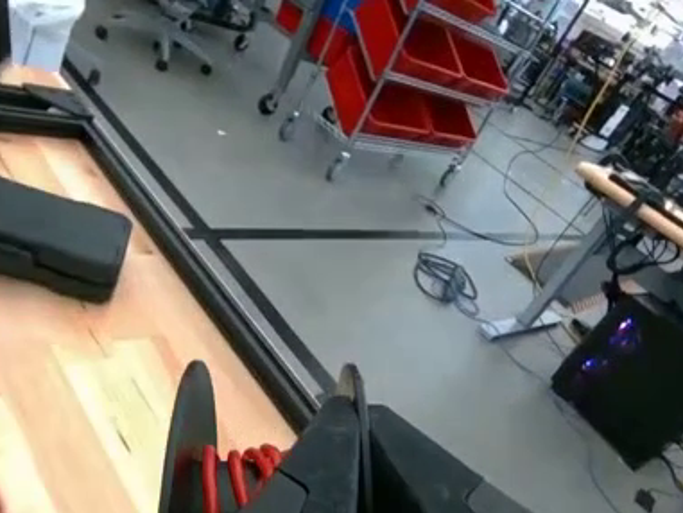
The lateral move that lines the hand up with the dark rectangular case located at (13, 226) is 8.9 in to the left.
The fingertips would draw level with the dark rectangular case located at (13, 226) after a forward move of 13.0 in.
